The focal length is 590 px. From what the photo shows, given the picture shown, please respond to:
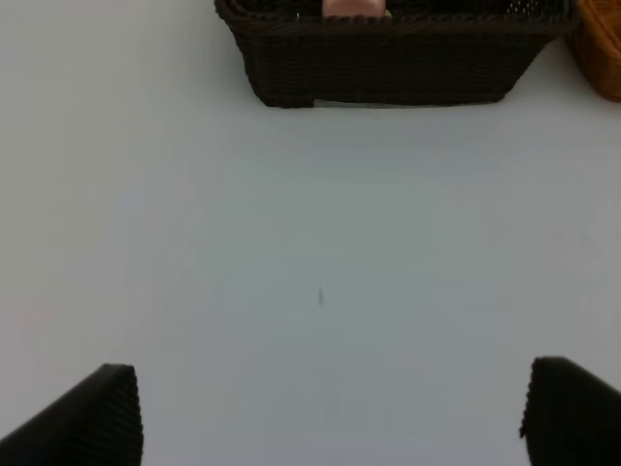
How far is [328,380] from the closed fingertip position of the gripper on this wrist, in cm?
27.3

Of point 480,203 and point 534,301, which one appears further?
point 480,203

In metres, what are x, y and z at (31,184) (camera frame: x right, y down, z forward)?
(-0.219, -0.040, 0.458)

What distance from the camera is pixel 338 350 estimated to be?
0.402 metres

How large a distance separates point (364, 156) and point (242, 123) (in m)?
0.111

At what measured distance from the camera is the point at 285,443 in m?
0.363

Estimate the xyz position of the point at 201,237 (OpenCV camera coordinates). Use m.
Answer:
(-0.086, 0.000, 0.446)

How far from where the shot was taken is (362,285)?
0.433m

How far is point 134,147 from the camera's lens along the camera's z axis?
0.491 metres

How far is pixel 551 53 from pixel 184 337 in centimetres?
47.1

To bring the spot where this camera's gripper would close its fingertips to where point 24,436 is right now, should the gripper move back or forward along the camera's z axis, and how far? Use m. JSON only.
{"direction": "back", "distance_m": 0.032}

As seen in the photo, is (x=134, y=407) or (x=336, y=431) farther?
(x=336, y=431)

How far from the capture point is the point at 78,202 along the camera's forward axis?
0.453 metres

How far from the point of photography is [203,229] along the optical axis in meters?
0.450

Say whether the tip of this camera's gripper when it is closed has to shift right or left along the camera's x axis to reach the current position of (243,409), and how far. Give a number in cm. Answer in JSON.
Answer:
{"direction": "left", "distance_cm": 4.9}

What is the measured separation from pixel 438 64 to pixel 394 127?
66mm

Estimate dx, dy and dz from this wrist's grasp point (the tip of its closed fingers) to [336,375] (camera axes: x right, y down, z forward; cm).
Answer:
(1.0, 6.2, 26.8)

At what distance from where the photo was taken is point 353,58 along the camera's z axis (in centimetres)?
48.2

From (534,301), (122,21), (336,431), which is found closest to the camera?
(336,431)

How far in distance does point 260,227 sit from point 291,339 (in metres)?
0.097

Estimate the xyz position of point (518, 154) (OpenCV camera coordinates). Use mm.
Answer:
(181, -73, 526)

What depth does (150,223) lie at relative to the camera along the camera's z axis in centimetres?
44.8

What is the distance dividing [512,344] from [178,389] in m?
0.231

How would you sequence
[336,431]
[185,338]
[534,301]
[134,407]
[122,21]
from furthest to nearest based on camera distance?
[122,21] > [534,301] > [185,338] > [336,431] > [134,407]

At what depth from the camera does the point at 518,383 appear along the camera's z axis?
400mm

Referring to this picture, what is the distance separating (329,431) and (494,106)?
349 mm

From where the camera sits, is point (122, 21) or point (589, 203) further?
point (122, 21)
